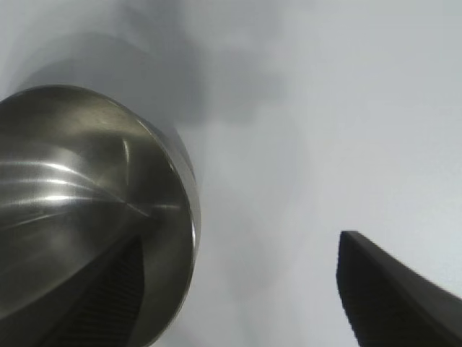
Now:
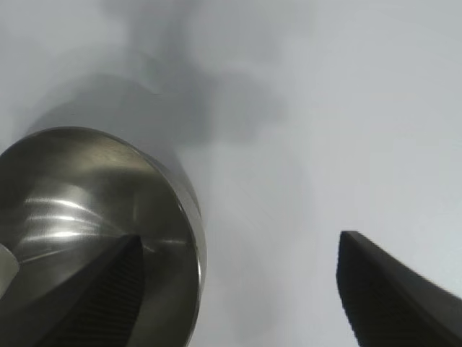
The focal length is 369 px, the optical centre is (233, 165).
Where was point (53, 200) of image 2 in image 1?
[42, 163]
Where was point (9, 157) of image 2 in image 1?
out of view
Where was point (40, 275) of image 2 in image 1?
[33, 239]
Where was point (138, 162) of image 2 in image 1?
[130, 124]
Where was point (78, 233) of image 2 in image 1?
[70, 197]
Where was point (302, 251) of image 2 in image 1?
[297, 216]
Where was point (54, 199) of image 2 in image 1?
[44, 162]
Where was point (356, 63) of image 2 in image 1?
[359, 20]
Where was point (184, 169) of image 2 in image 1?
[177, 132]
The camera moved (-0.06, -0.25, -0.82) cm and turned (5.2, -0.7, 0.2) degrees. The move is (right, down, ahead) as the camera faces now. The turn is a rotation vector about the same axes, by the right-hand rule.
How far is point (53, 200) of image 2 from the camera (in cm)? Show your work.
Match in image 1: (42, 163)
Lens distortion: small
With the camera's turn undone = (42, 163) rotated by (-5.2, 0.7, -0.2) degrees = (47, 197)
Disparity in x = 47 − 53 = -6 px, too small to triangulate
Estimated depth ≈ 32.2 cm
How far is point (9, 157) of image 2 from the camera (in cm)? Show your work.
Match in image 1: out of view, so can't triangulate
Estimated depth ≈ 26.9 cm
